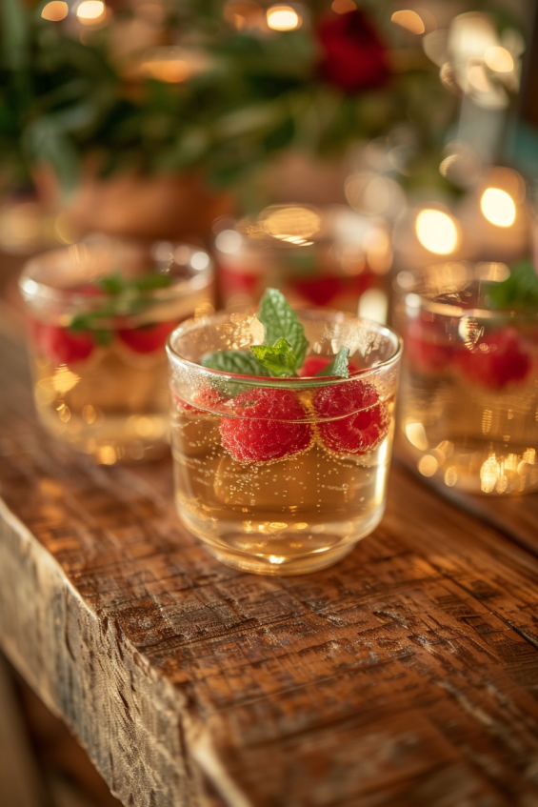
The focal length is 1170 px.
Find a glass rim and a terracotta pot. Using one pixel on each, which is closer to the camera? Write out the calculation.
Glass rim: at (288, 379), depth ~ 34.5 cm
Terracotta pot: at (137, 203), depth ~ 61.9 cm
Comparison: 34.5 < 61.9
Answer: glass rim
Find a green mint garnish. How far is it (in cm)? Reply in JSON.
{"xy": [274, 346], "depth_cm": 36.5}
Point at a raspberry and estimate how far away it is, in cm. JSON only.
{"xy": [265, 426], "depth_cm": 34.9}
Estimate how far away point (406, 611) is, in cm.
36.7
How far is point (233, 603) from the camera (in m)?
0.370
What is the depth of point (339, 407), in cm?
35.1
